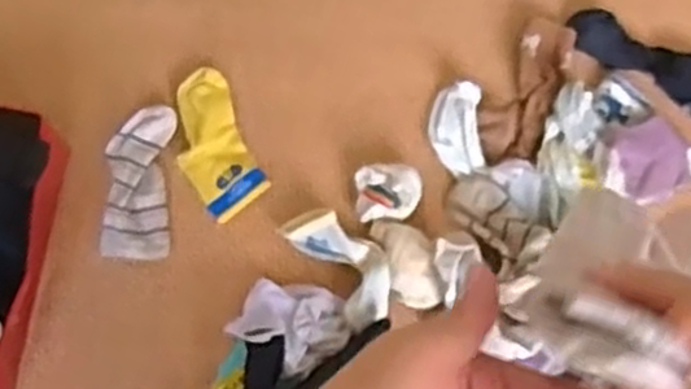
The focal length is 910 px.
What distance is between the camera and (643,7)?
38.21 inches

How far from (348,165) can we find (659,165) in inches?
11.86

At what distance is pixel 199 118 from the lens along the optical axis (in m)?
0.913

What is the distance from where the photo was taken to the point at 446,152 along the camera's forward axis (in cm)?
91.1

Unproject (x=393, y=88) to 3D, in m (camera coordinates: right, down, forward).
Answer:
(0.050, -0.112, 0.954)

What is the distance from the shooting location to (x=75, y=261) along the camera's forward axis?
0.881 metres

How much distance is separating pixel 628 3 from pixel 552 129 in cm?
18.4

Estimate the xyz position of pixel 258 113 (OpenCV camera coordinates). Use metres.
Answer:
(-0.091, -0.085, 0.937)

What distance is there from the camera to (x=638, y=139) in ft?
2.938

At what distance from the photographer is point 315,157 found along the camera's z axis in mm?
923

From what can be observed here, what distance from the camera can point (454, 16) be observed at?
969 millimetres

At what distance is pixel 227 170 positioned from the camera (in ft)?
2.961

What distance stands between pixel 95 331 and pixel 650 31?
0.641 m

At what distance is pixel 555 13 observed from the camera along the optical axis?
3.183ft

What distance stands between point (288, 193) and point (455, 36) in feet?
0.813

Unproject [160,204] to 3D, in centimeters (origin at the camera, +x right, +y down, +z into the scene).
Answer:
(-18.4, 0.9, 89.5)
